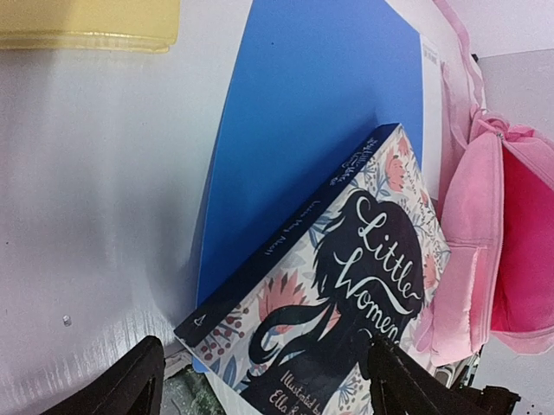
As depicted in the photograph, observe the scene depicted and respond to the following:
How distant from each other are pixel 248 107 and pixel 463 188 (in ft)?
0.81

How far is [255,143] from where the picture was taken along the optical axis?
0.14m

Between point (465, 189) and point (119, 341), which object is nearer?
point (119, 341)

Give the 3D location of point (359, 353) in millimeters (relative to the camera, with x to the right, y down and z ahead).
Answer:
(52, 87, 149)

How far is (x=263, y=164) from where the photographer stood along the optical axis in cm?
14.6

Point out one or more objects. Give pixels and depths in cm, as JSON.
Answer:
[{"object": "blue folder", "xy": [320, 112], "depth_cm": 17.1}, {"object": "white counter", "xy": [95, 216], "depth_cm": 9.8}]

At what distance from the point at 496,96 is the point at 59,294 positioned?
848mm

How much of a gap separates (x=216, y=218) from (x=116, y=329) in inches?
2.61

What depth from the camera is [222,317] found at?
0.11m

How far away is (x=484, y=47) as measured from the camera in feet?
1.68

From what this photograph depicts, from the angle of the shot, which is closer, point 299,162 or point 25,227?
point 25,227

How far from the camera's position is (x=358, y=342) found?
0.15 meters

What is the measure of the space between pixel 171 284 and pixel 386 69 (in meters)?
0.23

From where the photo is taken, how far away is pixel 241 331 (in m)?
0.11

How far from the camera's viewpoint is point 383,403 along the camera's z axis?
0.08 metres

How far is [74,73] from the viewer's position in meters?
0.09

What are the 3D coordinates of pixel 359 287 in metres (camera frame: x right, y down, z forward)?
(0.049, 0.047, 0.152)

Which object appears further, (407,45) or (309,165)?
(407,45)
